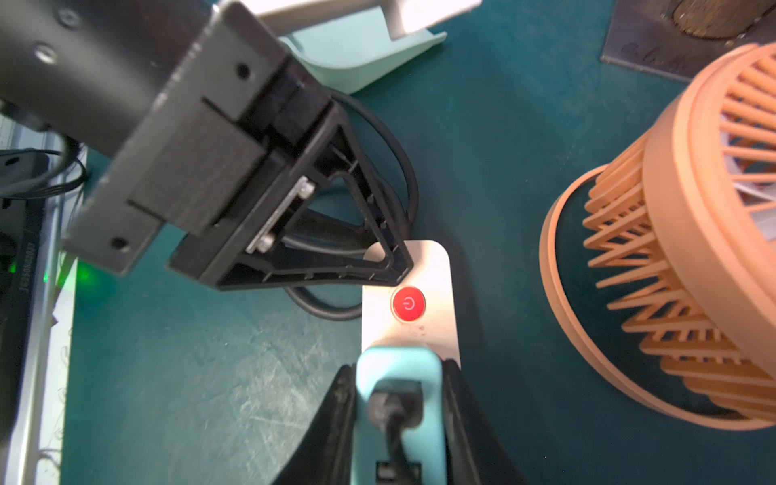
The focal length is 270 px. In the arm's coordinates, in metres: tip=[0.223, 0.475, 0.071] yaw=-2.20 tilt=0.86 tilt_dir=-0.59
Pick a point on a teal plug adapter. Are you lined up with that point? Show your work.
Teal plug adapter: pixel (398, 359)
Where the gripper would land if lowered vertically: (402, 387)
Error right in the picture ≈ -0.001 m
Error up in the picture ≈ 0.008 m
Picture right, in the arm's axes = (cos(yaw), sin(yaw)) = (cos(-2.20), sin(-2.20)) = (-0.589, -0.808)
Picture up, in the arm's axes = (-sin(yaw), cos(yaw)) = (0.808, -0.589)
Move = error right * picture right + error up * picture up = -0.001 * (-0.589, -0.808) + 0.008 * (0.808, -0.589) = (0.007, -0.004) m
New position = tip + move = (0.223, 0.475) + (0.007, -0.004) = (0.230, 0.471) m
Distance to move = sqrt(0.007^2 + (-0.004)^2) = 0.008 m
Lined up (within 0.02 m)? 0.008 < 0.02, so yes
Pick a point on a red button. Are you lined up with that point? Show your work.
Red button: pixel (408, 303)
Where the gripper would land if lowered vertically: (402, 387)
Error right in the picture ≈ 0.003 m
Error up in the picture ≈ 0.031 m
Picture right, in the arm's axes = (cos(yaw), sin(yaw)) = (cos(-2.20), sin(-2.20)) = (-0.589, -0.808)
Picture up, in the arm's axes = (-sin(yaw), cos(yaw)) = (0.808, -0.589)
Move = error right * picture right + error up * picture up = 0.003 * (-0.589, -0.808) + 0.031 * (0.808, -0.589) = (0.023, -0.021) m
New position = tip + move = (0.223, 0.475) + (0.023, -0.021) = (0.246, 0.454) m
Distance to move = sqrt(0.023^2 + (-0.021)^2) = 0.031 m
Lined up (within 0.02 m)? 0.031 >= 0.02, so no
